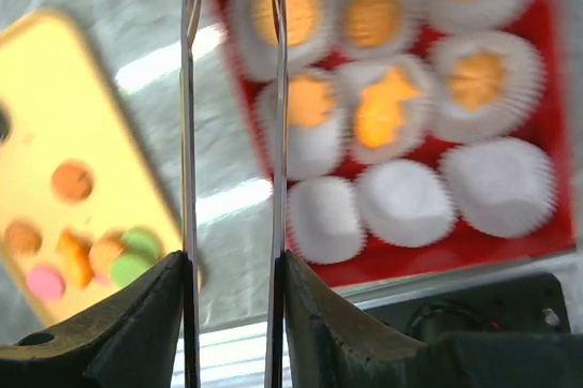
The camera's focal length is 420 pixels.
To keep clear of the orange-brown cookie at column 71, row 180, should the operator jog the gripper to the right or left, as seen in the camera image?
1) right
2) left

1)

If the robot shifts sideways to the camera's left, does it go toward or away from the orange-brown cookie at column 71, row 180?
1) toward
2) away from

1)

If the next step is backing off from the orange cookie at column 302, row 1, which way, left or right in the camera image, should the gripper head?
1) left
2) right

1)

